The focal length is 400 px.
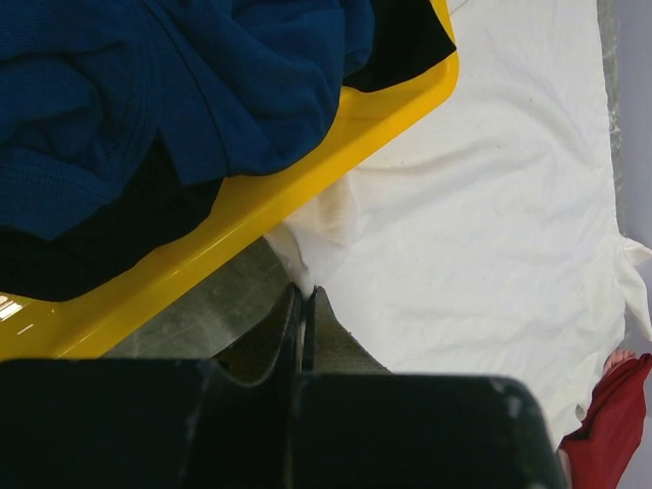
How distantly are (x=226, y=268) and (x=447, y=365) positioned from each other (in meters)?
0.263

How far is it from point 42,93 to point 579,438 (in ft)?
2.557

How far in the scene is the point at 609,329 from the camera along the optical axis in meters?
0.622

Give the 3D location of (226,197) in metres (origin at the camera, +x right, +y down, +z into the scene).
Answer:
(-0.046, -0.024, 0.188)

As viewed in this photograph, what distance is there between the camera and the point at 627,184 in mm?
553

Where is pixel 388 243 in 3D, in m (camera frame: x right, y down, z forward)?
(0.051, -0.002, 0.320)

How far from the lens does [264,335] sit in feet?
0.314

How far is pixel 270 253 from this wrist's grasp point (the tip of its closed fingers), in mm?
103

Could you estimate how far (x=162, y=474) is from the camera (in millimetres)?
29

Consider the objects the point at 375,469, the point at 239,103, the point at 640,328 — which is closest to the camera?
the point at 375,469

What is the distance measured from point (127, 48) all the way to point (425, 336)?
1.053 ft

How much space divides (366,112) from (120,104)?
0.128 meters

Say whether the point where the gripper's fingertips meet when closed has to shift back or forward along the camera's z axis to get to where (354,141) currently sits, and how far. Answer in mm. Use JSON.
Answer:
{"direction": "forward", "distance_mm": 42}

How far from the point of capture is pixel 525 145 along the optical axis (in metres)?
0.394

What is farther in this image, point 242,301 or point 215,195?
point 242,301

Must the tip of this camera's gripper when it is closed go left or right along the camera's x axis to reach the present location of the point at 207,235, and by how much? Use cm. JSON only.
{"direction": "left", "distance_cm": 4.3}

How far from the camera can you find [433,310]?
366mm

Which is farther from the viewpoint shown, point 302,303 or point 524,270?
point 524,270

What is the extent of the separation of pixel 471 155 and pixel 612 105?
27.4 centimetres

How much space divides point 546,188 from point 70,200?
1.474 feet

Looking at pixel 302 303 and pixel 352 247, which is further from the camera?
pixel 352 247

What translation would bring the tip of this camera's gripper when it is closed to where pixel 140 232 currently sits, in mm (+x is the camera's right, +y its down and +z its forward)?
(-70, -24, 13)

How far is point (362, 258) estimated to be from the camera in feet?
1.001

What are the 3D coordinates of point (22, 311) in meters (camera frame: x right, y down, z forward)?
(-0.134, 0.029, 0.175)

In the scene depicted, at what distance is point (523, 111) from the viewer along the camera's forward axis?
0.378 m

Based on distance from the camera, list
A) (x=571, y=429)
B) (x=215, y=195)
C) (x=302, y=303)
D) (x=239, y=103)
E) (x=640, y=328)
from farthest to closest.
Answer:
(x=640, y=328) > (x=571, y=429) > (x=215, y=195) > (x=239, y=103) > (x=302, y=303)

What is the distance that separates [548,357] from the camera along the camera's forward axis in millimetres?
528
